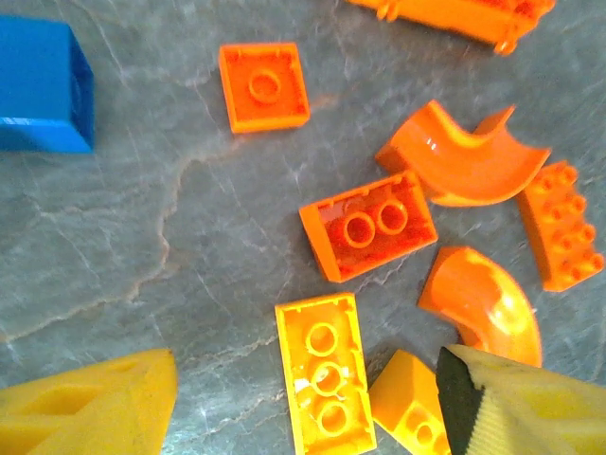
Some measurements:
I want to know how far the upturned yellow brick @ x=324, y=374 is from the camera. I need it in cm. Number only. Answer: 15.0
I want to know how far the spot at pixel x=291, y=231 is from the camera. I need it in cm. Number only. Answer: 16.1
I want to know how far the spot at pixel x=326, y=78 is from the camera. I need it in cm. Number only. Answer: 17.1
